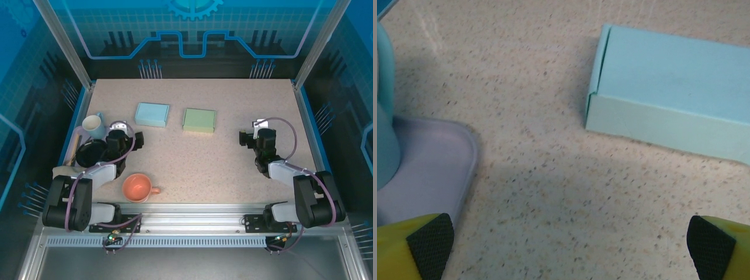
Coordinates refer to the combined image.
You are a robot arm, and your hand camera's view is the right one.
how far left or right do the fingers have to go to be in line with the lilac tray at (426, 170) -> Left 11.1 centimeters.
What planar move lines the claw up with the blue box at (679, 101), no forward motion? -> Right 8.4 centimeters / up 1.3 centimeters.
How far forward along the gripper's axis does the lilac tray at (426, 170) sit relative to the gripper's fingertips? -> 8.5 centimeters.
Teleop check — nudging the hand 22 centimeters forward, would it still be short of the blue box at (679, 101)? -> No.
